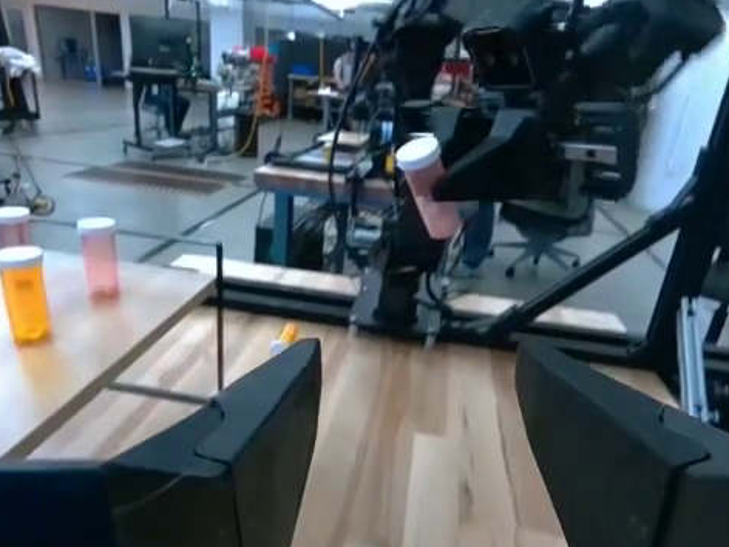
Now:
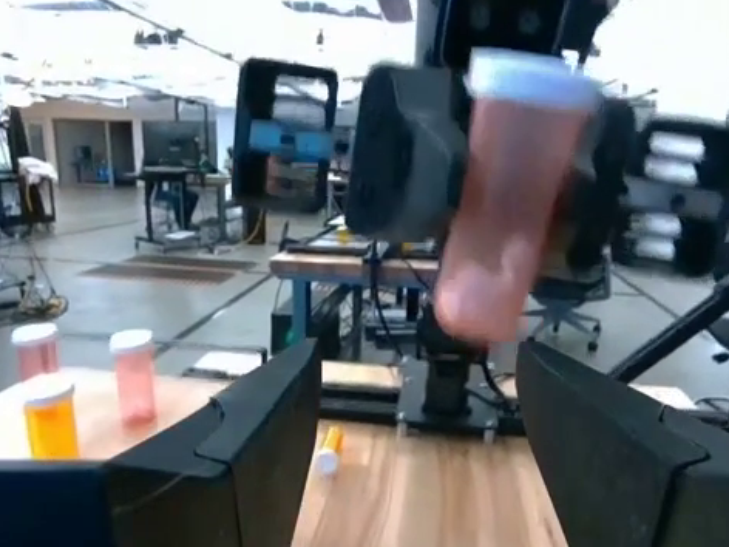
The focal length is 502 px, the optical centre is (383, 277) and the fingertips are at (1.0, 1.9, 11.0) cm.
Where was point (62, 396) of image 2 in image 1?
[32, 261]
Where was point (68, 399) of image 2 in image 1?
[38, 265]
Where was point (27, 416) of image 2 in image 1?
[3, 280]
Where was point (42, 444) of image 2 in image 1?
[19, 310]
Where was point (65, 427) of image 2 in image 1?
[38, 295]
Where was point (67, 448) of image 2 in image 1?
[40, 316]
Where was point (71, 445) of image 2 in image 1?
[44, 312]
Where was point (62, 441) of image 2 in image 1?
[36, 308]
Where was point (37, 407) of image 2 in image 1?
[12, 272]
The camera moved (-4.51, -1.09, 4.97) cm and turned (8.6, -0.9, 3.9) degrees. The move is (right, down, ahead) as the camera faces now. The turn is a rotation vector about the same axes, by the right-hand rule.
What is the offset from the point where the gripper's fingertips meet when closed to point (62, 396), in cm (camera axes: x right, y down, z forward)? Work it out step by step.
Same point in image 1: (32, 261)
Lens distortion: small
Corrected for the turn = (32, 261) rotated by (-8.6, 0.9, -3.9) degrees = (42, 360)
Disparity in y = 360 - 396 = -36 px
Pixels from centre = 360 - 277 = 83 px
Depth = (focal length * move down - pixels from centre * move ahead) / disparity = (502 * (-1.09) - 83 * 4.97) / (-36) = (-547.18 - 412.51) / (-36) = -959.69 / (-36) = 26.7 cm
Right of the camera ≈ -17.3 cm
Down from the camera ≈ 6.4 cm
From the fingertips = (right, down, depth) - fingertips = (-17.3, 6.4, 26.7) - (1.0, 1.9, 11.0) = (-18.3, 4.5, 15.7) cm
Is that point where the fingertips would close? no
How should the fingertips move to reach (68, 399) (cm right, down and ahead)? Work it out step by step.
Same point in image 1: (38, 265)
Lens distortion: small
Corrected for the turn = (38, 265) rotated by (-8.6, 0.9, -3.9) degrees = (48, 364)
Disparity in y = 364 - 399 = -35 px
Pixels from centre = 364 - 277 = 87 px
Depth = (focal length * move down - pixels from centre * move ahead) / disparity = (502 * (-1.09) - 87 * 4.97) / (-35) = (-547.18 - 432.39) / (-35) = -979.57 / (-35) = 28.0 cm
Right of the camera ≈ -17.8 cm
Down from the camera ≈ 6.9 cm
From the fingertips = (right, down, depth) - fingertips = (-17.8, 6.9, 28.0) - (1.0, 1.9, 11.0) = (-18.8, 5.0, 17.0) cm
Is that point where the fingertips would close? no
